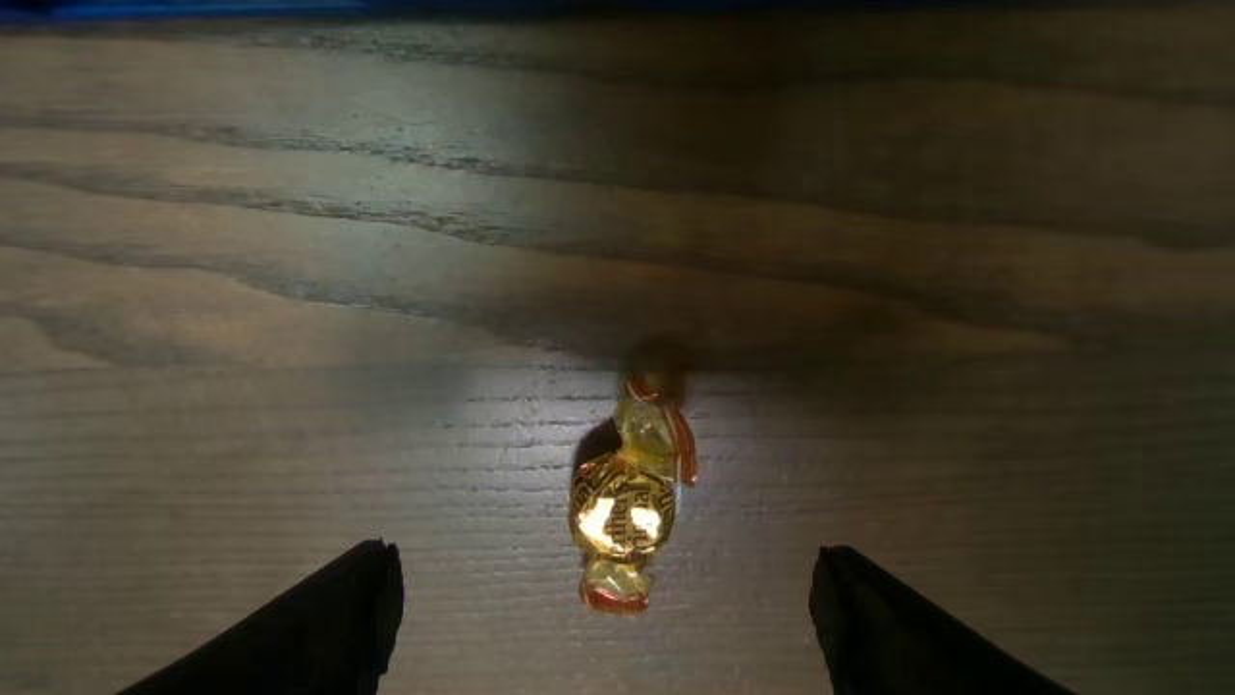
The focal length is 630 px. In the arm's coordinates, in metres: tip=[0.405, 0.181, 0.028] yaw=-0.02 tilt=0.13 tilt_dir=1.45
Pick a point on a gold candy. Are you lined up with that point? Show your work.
Gold candy: at (624, 485)
Where the gripper would land: (615, 450)
Offset right in the picture ≈ 0.001 m
Offset up in the picture ≈ -0.006 m
Picture right, in the arm's axes = (cos(yaw), sin(yaw)) = (cos(-0.02), sin(-0.02)) = (1.000, -0.020)
Picture up, in the arm's axes = (-sin(yaw), cos(yaw)) = (0.020, 1.000)
Move = offset right × picture right + offset up × picture up = 0.001 × (1.000, -0.020) + (-0.006) × (0.020, 1.000) = (0.001, -0.006) m
Goal = tip + move = (0.405, 0.181) + (0.001, -0.006) = (0.406, 0.175) m
Distance to move = √(0.001² + (-0.006)²) = 0.006 m
Lined up (within 0.02 m)? 0.006 < 0.02, so yes
